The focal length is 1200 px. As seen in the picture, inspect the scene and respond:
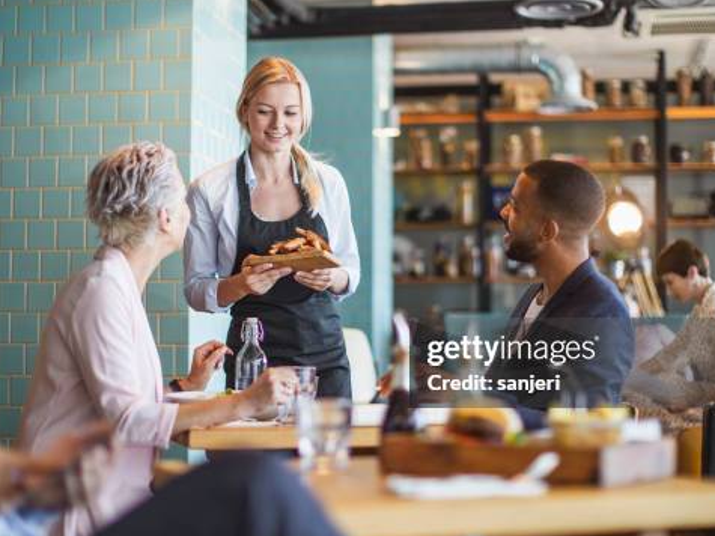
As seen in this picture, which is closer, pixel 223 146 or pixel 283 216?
pixel 283 216

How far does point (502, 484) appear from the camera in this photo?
69.8 inches

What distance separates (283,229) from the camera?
3.84 metres

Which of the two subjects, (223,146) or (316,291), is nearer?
(316,291)

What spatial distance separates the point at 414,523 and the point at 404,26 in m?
6.10

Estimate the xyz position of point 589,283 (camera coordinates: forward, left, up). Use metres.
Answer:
(3.30, -0.63, -0.04)

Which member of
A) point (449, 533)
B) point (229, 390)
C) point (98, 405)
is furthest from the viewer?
point (229, 390)

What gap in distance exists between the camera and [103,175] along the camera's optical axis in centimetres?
279

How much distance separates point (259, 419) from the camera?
3083 mm

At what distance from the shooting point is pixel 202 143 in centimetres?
519

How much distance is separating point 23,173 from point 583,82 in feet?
20.7

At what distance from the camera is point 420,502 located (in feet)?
5.51

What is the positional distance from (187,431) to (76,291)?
43 centimetres

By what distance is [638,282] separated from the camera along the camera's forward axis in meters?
9.58

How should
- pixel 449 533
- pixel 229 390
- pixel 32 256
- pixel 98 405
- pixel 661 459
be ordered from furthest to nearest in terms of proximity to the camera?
pixel 32 256 → pixel 229 390 → pixel 98 405 → pixel 661 459 → pixel 449 533

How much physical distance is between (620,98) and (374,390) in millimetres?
5266

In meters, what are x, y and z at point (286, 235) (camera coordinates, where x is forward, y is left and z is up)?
(3.83, 0.23, 0.10)

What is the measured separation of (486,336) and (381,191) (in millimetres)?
1287

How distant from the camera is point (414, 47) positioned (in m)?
9.66

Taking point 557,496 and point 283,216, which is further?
point 283,216

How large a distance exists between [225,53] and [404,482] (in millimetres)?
4017

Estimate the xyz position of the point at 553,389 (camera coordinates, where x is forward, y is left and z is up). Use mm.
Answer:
(3297, -534, -331)

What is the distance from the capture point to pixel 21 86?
5.19 metres
